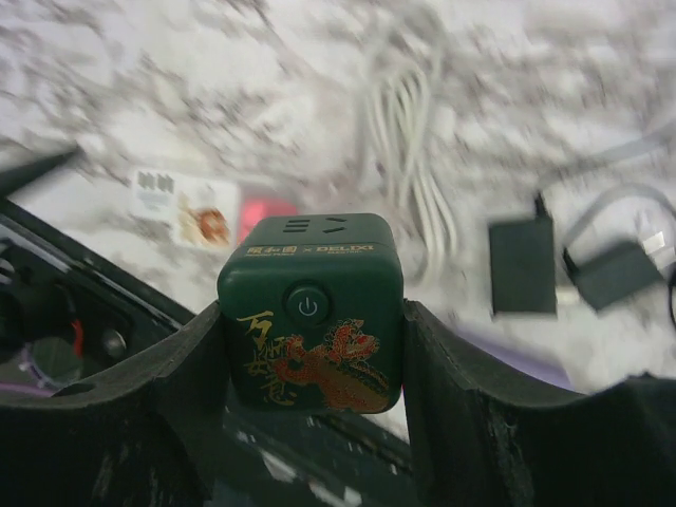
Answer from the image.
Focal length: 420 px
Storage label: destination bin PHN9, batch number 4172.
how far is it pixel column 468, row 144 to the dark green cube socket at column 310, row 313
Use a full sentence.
The distance of pixel column 468, row 144 from the dark green cube socket at column 310, row 313 is about 25.5cm.
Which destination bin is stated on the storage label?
Bin PHN9
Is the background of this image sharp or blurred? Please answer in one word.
Blurred
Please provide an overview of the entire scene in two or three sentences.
Two black gripper fingers hold a dark green cube with socket slots, a power symbol and gold and red decoration. Behind it, a white bundled cable, dark rectangular items with cords and a small white and pink item lie on a white and grey patterned surface. A dark object with an open interior occupies the lower left.
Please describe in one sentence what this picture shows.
A dark green cube-shaped power socket with gold and red decoration is held between two black gripper fingers above a cluttered, light-coloured patterned surface.
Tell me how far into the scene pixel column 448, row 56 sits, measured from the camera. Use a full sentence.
Relative to the camera, pixel column 448, row 56 sits at a depth of 32.1cm.
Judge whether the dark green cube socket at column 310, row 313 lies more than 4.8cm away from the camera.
Yes.
